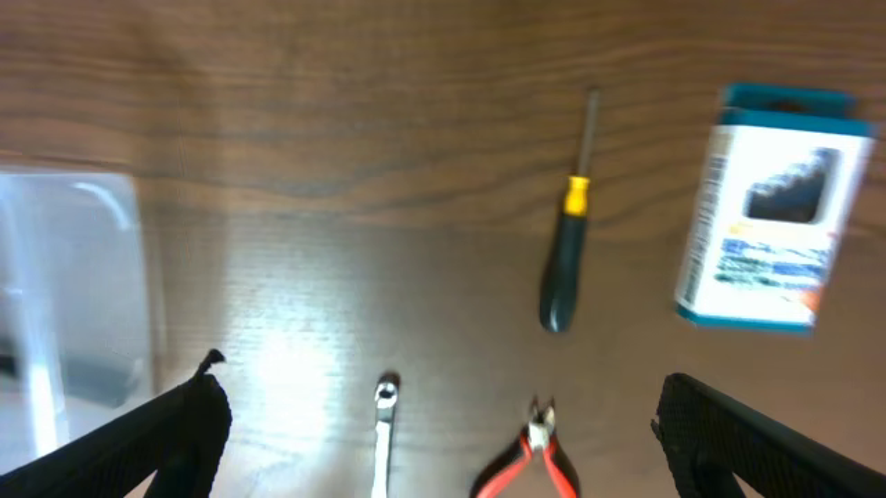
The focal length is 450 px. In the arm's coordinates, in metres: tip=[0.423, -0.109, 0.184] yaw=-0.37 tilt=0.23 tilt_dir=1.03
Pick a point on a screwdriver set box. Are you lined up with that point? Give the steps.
Screwdriver set box: at (789, 150)
Going straight down, the gripper lands at: (428, 240)
Error right in the image ≈ 0.207 m
Error up in the image ≈ 0.057 m
Image right, in the arm's axes = (cos(yaw), sin(yaw)) = (cos(-0.37), sin(-0.37)) = (0.932, -0.362)
Image up, in the arm's axes = (-sin(yaw), cos(yaw)) = (0.362, 0.932)
Move = error right · image right + error up · image up = 0.207 · (0.932, -0.362) + 0.057 · (0.362, 0.932) = (0.214, -0.022) m
Target = tip + move = (0.423, -0.109) + (0.214, -0.022) = (0.637, -0.131) m
Distance to move = √(0.214² + (-0.022)²) = 0.215 m
Lined up (within 0.02 m)? 0.215 ≥ 0.02, so no
